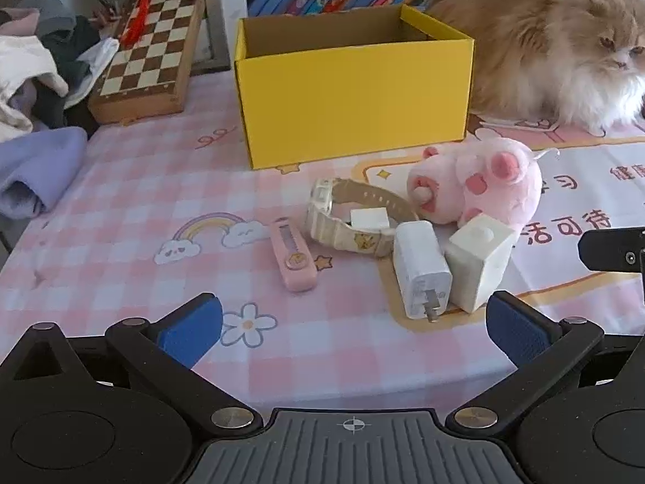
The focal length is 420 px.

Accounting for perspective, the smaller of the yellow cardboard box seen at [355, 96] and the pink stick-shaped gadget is the pink stick-shaped gadget.
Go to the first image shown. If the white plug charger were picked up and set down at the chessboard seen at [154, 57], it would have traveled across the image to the left.
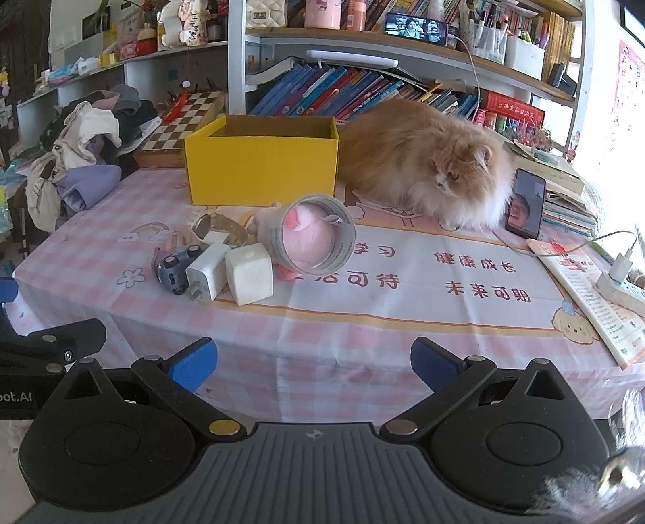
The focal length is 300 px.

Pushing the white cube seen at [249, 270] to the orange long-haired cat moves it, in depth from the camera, farther
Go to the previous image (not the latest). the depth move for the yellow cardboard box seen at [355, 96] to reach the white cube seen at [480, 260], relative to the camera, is closer
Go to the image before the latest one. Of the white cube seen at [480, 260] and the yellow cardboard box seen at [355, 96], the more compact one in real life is the white cube.
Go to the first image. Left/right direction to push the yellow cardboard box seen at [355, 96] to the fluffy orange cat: right.
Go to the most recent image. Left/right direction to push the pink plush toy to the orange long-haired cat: right.
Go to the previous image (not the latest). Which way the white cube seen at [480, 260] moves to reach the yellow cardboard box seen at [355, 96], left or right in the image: left.
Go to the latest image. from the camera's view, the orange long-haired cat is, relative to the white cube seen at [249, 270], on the right.
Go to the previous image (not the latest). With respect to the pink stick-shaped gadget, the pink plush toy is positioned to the right in the frame.
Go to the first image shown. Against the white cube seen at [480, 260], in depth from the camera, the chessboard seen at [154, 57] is farther.
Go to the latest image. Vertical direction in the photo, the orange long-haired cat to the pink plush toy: down.
